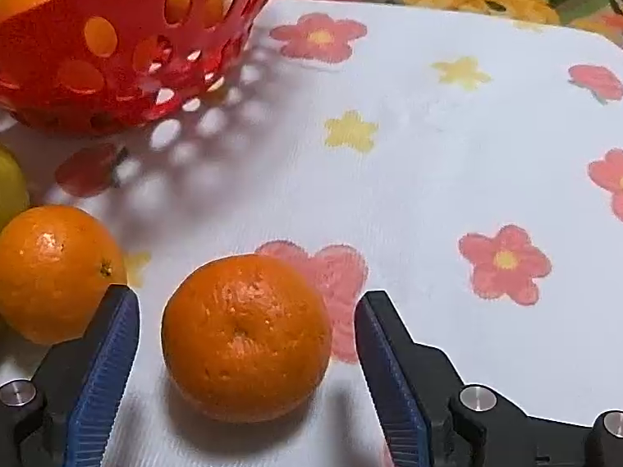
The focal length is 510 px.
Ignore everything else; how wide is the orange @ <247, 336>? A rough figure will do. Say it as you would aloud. Four centimetres
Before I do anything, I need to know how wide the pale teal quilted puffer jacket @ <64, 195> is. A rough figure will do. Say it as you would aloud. No pale teal quilted puffer jacket visible
